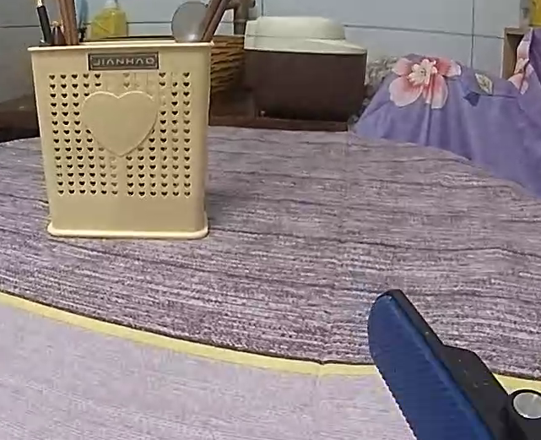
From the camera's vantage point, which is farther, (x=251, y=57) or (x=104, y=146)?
(x=251, y=57)

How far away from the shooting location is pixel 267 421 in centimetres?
22.5

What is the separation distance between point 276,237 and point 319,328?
135 mm

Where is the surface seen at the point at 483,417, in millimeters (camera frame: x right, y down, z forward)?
(37, 33, 78)

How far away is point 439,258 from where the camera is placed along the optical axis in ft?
1.28

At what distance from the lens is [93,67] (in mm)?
353

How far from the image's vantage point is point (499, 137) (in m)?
0.90

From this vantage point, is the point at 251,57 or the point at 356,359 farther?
the point at 251,57

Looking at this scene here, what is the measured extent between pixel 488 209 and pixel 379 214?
117mm

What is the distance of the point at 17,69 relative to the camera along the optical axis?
1.14 m

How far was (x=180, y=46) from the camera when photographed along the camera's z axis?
1.166 feet

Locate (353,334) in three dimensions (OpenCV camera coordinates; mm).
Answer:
(49, 66, 296)

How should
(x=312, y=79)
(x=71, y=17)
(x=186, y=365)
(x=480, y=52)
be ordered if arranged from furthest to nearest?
(x=480, y=52), (x=312, y=79), (x=71, y=17), (x=186, y=365)

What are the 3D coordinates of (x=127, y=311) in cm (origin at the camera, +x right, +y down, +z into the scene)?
(-8.5, 5.7, 30.7)

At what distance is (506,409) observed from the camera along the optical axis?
7.8 centimetres

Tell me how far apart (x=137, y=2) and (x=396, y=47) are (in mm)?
724

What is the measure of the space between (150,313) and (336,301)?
0.383 ft

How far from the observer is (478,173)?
577 mm

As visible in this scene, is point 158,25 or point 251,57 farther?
point 158,25

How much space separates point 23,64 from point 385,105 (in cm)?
88.7

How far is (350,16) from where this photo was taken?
1.30 m

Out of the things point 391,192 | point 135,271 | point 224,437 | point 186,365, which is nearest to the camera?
point 224,437

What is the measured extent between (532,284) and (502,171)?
2.006ft
